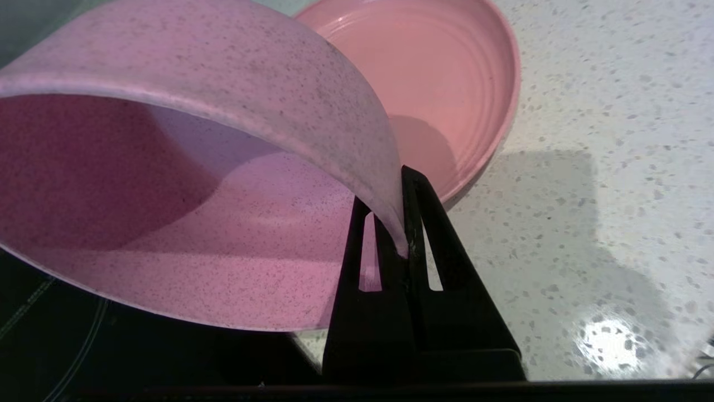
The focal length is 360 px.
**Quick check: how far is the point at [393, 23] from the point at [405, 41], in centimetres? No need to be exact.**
2 centimetres

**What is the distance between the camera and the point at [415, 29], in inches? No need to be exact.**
11 inches

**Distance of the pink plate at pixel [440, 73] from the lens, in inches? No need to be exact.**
10 inches

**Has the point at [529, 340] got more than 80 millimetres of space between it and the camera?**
yes

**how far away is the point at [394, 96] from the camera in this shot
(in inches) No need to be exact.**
10 inches

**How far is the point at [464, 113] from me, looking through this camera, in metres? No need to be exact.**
0.23 metres

